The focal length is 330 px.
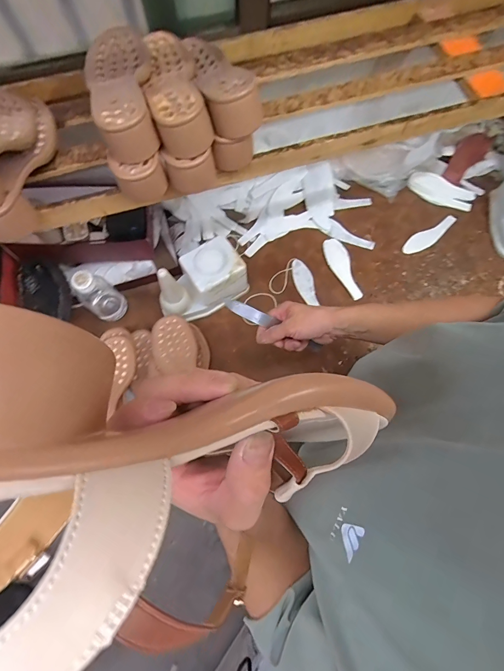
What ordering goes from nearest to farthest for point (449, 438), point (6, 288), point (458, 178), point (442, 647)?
point (442, 647)
point (449, 438)
point (6, 288)
point (458, 178)

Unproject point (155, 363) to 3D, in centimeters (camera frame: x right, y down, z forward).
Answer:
(-19.9, 5.8, 68.1)

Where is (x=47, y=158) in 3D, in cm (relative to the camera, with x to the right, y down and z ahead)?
(-30.0, -26.0, 48.4)

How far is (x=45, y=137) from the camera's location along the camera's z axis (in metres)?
0.49

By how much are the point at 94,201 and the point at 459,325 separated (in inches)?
19.26

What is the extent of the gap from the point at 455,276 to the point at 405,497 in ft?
2.44

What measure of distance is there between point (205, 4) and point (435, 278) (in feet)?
2.45

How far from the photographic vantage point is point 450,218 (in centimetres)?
83.9

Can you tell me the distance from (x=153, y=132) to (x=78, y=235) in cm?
44.9

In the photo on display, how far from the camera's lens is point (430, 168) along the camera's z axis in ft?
2.92

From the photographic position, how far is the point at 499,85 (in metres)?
0.57

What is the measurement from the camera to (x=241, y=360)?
74.3cm

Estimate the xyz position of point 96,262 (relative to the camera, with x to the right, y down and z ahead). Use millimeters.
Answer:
(-373, -176, 790)

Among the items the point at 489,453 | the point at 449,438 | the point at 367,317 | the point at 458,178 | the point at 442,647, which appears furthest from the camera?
the point at 458,178

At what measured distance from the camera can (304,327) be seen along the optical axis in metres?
0.47

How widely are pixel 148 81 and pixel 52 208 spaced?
228mm

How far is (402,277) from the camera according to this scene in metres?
0.79

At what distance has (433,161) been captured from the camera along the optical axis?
88.3 centimetres

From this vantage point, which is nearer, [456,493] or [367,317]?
[456,493]

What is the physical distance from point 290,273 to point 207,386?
665 millimetres

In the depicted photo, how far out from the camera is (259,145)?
828 millimetres

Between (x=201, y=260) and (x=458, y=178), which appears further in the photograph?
(x=458, y=178)

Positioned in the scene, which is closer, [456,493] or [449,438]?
[456,493]
